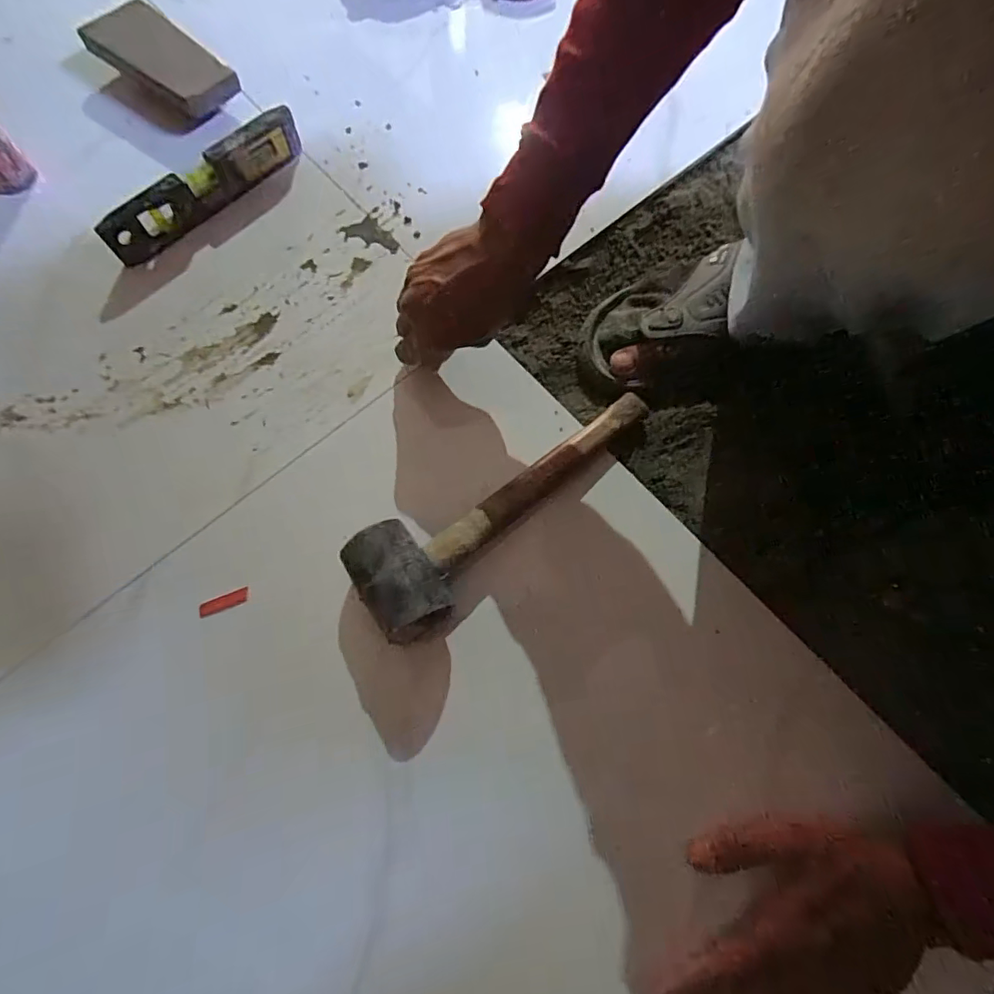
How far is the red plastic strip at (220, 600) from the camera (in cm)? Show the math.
Edges: (198, 613), (249, 593)
Real size ≈ 4.1 cm
Size in pixels = √((249 − 198)² + (613 − 593)²) = 55 px
Focal length ≈ 530 px
Depth = focal length × real size / size in pixels = 530 × 4.1 / 55 = 39.5 cm
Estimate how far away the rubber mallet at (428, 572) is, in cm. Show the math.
Edges: (345, 571), (648, 414)
Real size ≈ 26.0 cm
Size in pixels = √((648 − 345)² + (571 − 414)²) = 341 px
Depth = focal length × real size / size in pixels = 530 × 26.0 / 341 = 40.4 cm
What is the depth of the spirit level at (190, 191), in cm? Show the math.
Edges: (110, 249), (296, 125)
Real size ≈ 20.6 cm
Size in pixels = √((296 − 110)² + (249 − 125)²) = 224 px
Depth = focal length × real size / size in pixels = 530 × 20.6 / 224 = 48.7 cm
